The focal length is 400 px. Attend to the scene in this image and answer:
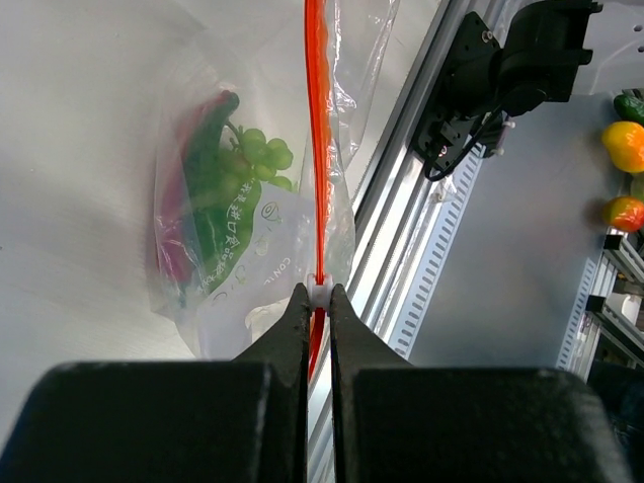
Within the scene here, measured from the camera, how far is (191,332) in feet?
1.074

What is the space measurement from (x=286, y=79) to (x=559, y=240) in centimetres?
51.8

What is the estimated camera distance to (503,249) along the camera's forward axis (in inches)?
21.77

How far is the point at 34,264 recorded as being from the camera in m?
0.271

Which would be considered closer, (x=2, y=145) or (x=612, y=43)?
(x=2, y=145)

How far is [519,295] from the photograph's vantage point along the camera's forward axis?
58.0cm

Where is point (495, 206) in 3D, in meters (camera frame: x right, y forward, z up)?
(0.238, 0.538, 0.049)

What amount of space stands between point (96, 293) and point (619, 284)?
0.906m

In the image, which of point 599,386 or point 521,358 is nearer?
point 521,358

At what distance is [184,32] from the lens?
12.47 inches

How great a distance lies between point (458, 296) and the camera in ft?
1.657

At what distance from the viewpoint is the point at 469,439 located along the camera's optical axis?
0.101ft

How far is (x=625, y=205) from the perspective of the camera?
0.677 m

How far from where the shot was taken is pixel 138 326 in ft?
1.007

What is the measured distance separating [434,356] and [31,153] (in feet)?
1.477

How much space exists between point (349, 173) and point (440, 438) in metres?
0.389

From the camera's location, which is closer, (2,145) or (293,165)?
(2,145)

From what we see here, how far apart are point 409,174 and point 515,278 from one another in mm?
256

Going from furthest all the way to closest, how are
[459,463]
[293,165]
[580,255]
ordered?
[580,255] > [293,165] > [459,463]

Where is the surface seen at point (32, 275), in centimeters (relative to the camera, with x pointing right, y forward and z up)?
(-19.8, 27.0, -2.4)

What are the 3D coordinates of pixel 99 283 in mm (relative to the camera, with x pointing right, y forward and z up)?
(-164, 292, -31)

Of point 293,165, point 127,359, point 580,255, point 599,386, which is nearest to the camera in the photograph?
point 127,359

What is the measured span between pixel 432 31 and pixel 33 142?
1.380 feet
